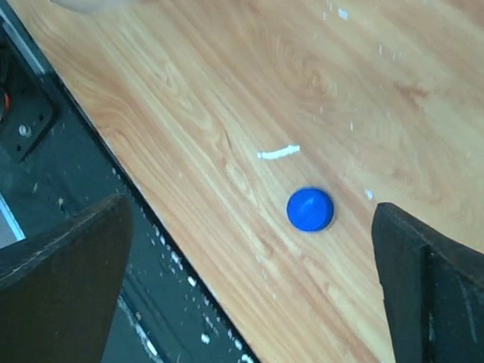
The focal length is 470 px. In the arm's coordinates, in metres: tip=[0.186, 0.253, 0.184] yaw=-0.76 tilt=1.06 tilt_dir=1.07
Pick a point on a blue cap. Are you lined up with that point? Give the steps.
Blue cap: at (310, 210)
Going straight down, the gripper lands at: (370, 208)
Offset right in the image ≈ -0.036 m
Offset up in the image ≈ -0.001 m
Image right, in the arm's axes = (cos(yaw), sin(yaw)) = (cos(-0.76), sin(-0.76)) = (0.725, -0.689)
Image up, in the arm's axes = (-sin(yaw), cos(yaw)) = (0.689, 0.725)
Move = offset right × image right + offset up × image up = -0.036 × (0.725, -0.689) + (-0.001) × (0.689, 0.725) = (-0.027, 0.024) m
New position = tip + move = (0.186, 0.253) + (-0.027, 0.024) = (0.159, 0.277) m
Length of the move = √((-0.027)² + 0.024²) = 0.036 m
Lined up (within 0.02 m)? 0.036 ≥ 0.02, so no
